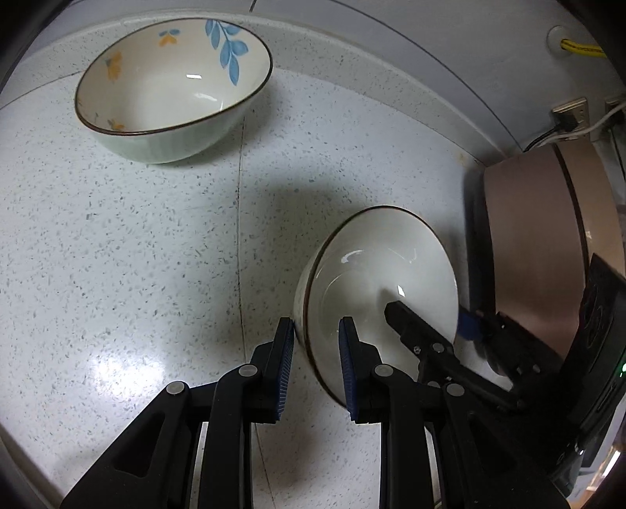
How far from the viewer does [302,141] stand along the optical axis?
0.635 feet

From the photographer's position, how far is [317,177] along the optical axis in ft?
0.641

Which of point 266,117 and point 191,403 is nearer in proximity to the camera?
point 191,403

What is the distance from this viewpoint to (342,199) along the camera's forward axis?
0.204 meters

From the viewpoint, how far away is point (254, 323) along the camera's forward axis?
157 mm

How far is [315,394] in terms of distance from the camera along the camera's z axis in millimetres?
172

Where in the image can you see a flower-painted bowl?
[172,90]

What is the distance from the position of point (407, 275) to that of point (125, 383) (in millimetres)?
215

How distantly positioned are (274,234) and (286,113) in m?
0.119

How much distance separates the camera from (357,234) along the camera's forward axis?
0.149 metres

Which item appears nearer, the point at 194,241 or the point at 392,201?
the point at 194,241

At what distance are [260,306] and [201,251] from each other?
0.055 m

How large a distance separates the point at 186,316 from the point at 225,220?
71mm

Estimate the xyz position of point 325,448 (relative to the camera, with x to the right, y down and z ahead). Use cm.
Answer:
(1.1, 16.3, 16.8)

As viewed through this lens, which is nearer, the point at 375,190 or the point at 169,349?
the point at 169,349

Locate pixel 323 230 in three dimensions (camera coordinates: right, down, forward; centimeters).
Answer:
(0.8, -2.7, 19.1)

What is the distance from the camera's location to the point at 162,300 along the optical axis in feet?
0.432

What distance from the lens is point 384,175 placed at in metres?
0.234
